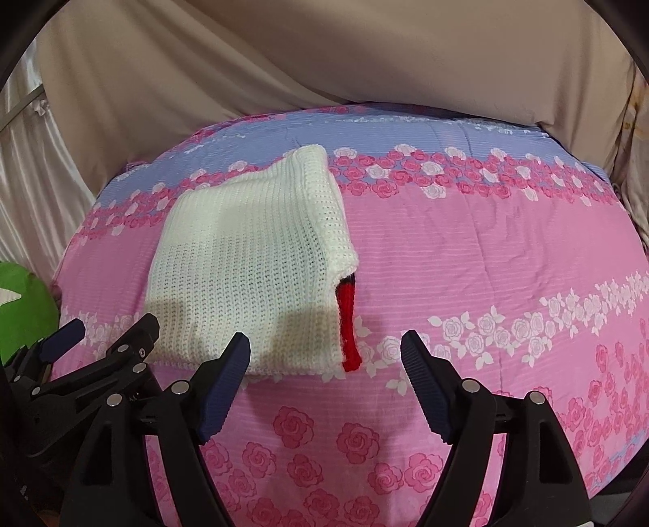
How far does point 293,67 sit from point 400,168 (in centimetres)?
34.0

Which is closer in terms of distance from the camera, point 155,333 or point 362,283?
point 155,333

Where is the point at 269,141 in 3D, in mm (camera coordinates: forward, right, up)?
(439, -113, 260)

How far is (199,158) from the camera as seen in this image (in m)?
0.45

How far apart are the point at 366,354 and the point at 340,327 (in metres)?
0.06

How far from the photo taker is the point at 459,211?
0.967 ft

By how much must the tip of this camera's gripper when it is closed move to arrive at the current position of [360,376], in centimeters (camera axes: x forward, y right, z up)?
(8.2, 2.9, -5.7)

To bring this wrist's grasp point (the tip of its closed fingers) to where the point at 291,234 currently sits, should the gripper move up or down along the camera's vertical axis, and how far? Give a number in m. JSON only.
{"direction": "up", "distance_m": 0.069}

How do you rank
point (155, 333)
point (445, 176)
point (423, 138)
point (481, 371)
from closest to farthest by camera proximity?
1. point (155, 333)
2. point (481, 371)
3. point (445, 176)
4. point (423, 138)

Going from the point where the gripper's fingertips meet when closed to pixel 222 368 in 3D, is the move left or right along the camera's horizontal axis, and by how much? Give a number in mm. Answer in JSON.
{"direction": "left", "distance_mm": 41}

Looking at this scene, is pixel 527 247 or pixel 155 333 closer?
pixel 155 333

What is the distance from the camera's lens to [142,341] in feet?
0.37

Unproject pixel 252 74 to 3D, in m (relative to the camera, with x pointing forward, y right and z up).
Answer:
(0.408, -0.162, 0.438)

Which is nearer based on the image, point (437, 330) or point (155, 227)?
point (437, 330)

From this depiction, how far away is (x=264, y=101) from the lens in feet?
1.64

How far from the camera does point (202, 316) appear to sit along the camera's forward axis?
0.644ft

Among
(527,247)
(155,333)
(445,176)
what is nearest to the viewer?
(155,333)

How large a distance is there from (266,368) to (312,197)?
15.2 cm

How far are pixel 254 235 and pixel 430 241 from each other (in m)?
0.20

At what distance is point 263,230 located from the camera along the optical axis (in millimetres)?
224

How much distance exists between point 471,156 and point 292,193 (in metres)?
0.34

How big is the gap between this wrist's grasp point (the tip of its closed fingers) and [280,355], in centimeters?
6.8

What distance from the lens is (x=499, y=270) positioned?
24.4 centimetres

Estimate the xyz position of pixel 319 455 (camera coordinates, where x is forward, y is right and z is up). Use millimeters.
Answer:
(177, -6, -158)

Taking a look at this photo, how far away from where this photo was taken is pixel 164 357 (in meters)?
0.19

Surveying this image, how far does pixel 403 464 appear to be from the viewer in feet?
0.53

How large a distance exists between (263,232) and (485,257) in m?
0.25
